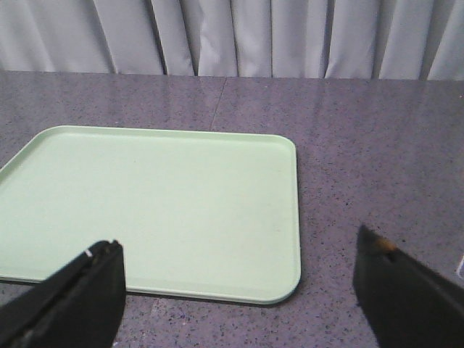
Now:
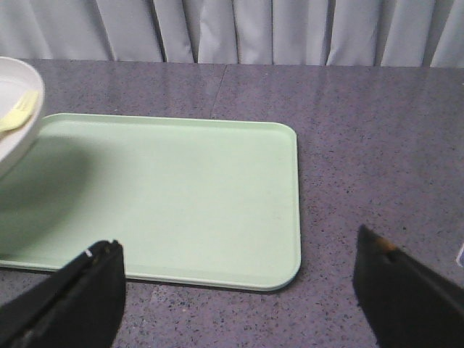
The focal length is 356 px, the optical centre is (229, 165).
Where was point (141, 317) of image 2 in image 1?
[141, 331]
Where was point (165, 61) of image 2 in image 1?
[166, 74]
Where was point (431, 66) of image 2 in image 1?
[429, 79]
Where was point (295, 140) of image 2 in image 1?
[294, 152]
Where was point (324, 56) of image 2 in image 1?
[323, 69]
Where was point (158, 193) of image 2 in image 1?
[158, 206]
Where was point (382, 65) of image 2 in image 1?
[380, 78]
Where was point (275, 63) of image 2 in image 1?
[275, 76]
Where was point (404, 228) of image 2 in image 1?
[404, 241]
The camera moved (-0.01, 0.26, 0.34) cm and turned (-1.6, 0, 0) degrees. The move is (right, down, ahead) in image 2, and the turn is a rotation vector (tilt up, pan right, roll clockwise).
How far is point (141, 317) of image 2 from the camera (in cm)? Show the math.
Same point in image 1: (141, 331)
Lens distortion: small
With the camera's turn undone = (141, 331) rotated by (1.6, 0, 0) degrees = (142, 319)
Disparity in y = 319 - 317 = 2 px, too small to triangulate
Depth by eye ~ 29.8 cm
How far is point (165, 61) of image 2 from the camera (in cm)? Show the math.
Same point in image 1: (166, 74)
Lens distortion: small
With the camera's turn undone = (166, 74) rotated by (1.6, 0, 0) degrees = (166, 63)
Disparity in y = 63 - 61 = 2 px, too small to triangulate
Depth by eye ~ 73.2 cm
